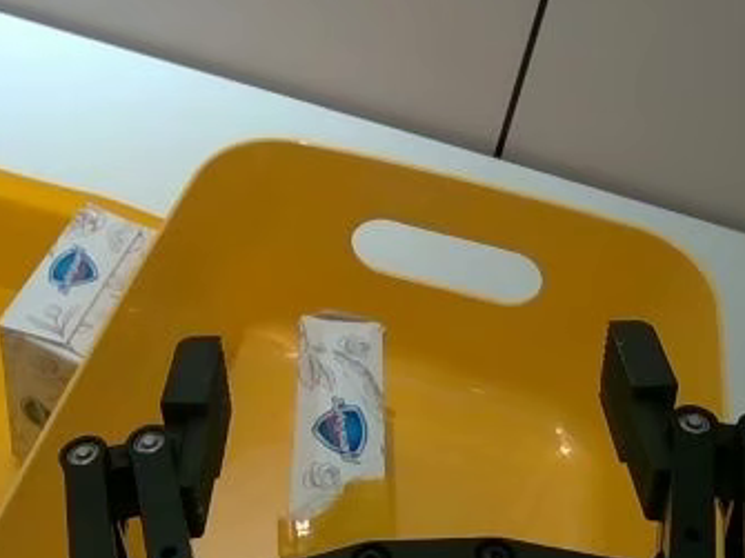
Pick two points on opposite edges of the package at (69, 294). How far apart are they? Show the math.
Physical span ≈ 7.4 cm
Edge pixels: (7, 396), (118, 216)
Apparent span = √((118 - 7)² + (396 - 216)²) = 211 px
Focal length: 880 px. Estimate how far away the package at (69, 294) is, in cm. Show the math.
Depth = focal length · physical span / apparent span = 880 · 7.4 / 211 = 30.9 cm
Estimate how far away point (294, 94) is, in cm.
57.2
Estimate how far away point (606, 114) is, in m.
0.504
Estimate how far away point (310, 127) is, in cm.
54.5
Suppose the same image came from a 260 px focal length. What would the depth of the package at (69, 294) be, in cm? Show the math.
Depth = focal length · physical span / apparent span = 260 · 7.4 / 211 = 9.1 cm
